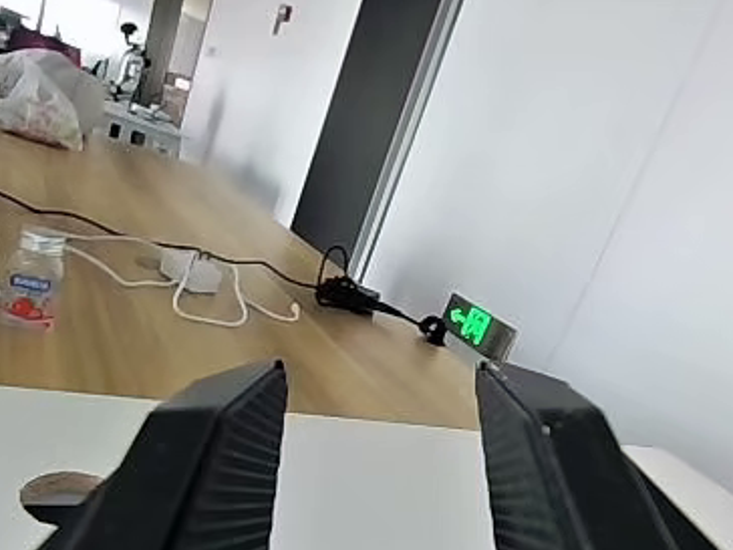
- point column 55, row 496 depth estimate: 32.2 cm
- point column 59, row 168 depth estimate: 107.6 cm
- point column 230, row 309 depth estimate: 72.5 cm
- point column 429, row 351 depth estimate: 84.9 cm
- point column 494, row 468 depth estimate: 8.4 cm
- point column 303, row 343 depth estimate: 70.0 cm
